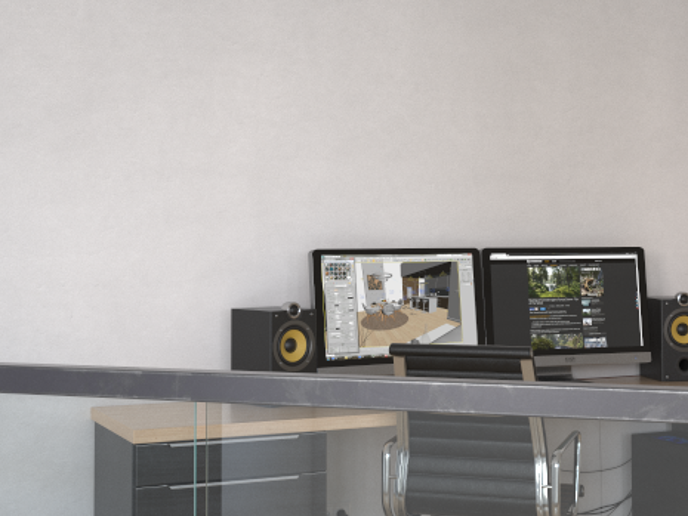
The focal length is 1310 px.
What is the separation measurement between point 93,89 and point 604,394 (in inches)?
116

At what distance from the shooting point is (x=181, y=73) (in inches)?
183

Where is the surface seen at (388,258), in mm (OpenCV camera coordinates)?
(164, -1, 4833)

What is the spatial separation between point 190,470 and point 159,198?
8.06ft

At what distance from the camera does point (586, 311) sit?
514cm

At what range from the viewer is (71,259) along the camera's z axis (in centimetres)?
452

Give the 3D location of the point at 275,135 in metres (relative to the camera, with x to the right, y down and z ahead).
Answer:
(-0.25, -0.45, 4.80)

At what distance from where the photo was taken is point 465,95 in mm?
5102

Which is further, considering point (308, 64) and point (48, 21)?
point (308, 64)

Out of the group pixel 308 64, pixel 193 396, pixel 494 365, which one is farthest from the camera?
pixel 308 64

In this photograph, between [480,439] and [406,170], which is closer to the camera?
[480,439]

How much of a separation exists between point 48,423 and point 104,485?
6.1 inches

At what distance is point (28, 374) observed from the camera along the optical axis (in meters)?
2.37

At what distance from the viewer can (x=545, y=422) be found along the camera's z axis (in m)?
2.04

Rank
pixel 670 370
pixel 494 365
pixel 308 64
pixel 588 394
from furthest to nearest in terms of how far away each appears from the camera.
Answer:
pixel 670 370 → pixel 308 64 → pixel 494 365 → pixel 588 394

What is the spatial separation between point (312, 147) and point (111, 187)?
763mm

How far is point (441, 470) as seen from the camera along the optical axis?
2.11 meters

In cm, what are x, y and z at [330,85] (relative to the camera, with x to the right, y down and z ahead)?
(-5, -65, 488)

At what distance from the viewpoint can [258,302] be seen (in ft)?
15.7

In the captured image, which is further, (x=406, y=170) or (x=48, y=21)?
(x=406, y=170)

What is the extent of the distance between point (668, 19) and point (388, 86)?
53.3 inches

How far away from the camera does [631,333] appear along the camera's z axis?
205 inches

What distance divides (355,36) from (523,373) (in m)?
1.57
